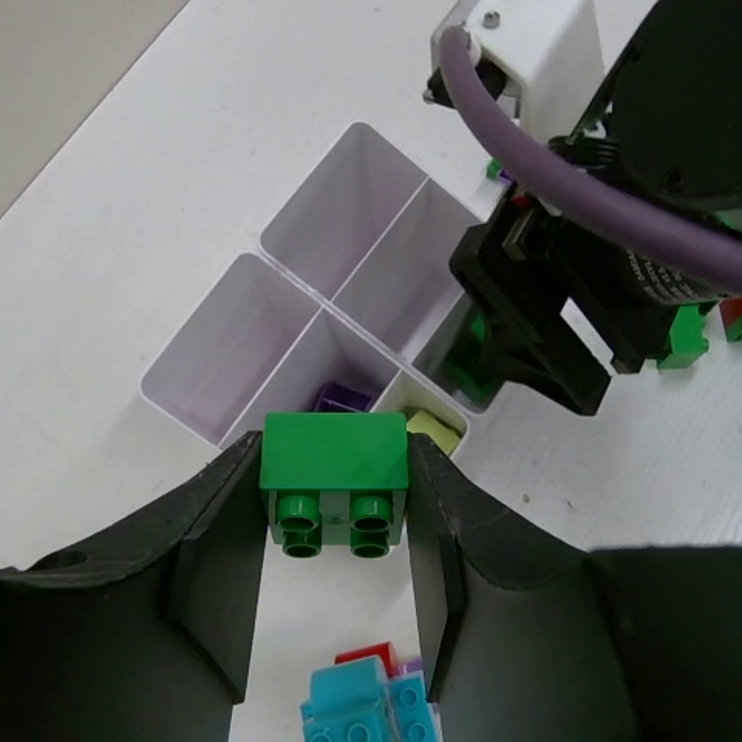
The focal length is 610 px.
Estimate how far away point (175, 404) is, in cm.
33.6
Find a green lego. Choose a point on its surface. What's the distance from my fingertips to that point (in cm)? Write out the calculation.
Where the fingertips would meet: at (334, 445), depth ≈ 14.9 cm
Green lego: at (334, 470), depth ≈ 12.7 cm
Forward = object depth − fingertip depth = 12.7 − 14.9 = -2.2 cm
Right of the fingertips ≈ 0.1 cm
Down from the fingertips ≈ 0.3 cm
Distance = √(forward² + right² + down²) = √((-2.2)² + 0.1² + 0.3²) = 2.2 cm
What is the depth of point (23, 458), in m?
0.45
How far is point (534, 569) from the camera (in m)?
0.07
